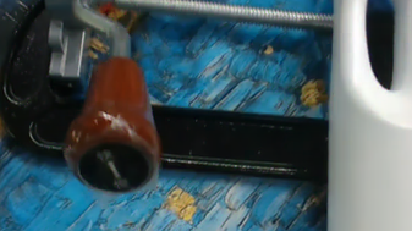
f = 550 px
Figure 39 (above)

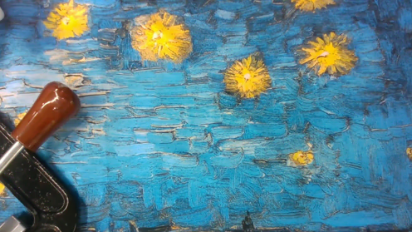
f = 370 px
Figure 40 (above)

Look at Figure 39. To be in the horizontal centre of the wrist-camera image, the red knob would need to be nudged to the right.
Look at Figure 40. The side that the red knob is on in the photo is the left.
